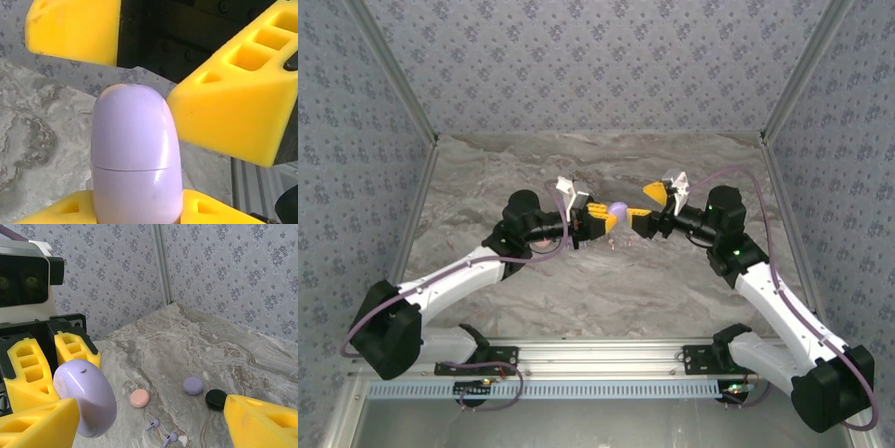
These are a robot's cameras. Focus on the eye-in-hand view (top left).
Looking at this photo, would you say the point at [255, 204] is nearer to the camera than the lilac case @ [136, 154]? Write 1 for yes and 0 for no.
0
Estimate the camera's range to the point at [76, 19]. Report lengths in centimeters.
I'd estimate 16.0 cm.
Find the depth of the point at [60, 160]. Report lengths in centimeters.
It's about 50.9 cm away.
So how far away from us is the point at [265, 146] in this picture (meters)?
0.111 m or so.
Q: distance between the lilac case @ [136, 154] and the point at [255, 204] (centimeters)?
It comes to 56.5 cm.
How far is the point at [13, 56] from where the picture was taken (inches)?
Approximately 29.6 in.
